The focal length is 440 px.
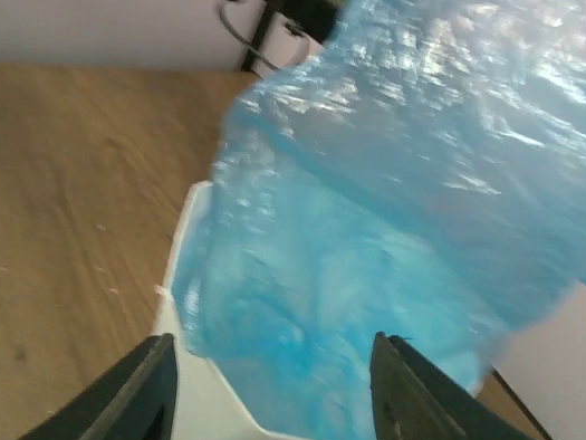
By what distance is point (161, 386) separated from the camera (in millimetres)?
83

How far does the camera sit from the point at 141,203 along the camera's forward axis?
0.64m

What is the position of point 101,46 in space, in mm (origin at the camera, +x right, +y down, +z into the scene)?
(-389, -352, 845)

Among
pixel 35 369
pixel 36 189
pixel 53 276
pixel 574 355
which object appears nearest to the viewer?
pixel 35 369

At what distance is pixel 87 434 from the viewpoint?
0.06 m

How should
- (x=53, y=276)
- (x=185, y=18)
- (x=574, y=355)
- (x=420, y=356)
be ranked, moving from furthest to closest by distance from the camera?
(x=185, y=18) > (x=574, y=355) > (x=53, y=276) > (x=420, y=356)

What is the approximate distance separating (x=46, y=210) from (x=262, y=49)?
2.264ft

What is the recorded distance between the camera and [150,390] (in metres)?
0.07

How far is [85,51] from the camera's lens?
0.83 m

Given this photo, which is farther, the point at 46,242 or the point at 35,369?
the point at 46,242

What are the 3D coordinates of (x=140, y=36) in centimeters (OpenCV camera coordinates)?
(-31.9, -38.4, 87.7)

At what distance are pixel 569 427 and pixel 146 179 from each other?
2.462ft

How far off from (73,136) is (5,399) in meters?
0.40

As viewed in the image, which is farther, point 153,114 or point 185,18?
point 185,18

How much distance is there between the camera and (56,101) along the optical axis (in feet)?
2.30

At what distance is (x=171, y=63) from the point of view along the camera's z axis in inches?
38.36

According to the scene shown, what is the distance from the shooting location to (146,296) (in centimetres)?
54.3

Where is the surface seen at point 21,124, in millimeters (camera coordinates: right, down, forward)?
(-416, -146, 635)

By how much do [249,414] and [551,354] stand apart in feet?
2.08

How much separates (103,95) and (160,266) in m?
0.38

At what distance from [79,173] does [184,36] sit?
473 millimetres

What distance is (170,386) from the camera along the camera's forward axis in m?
0.09
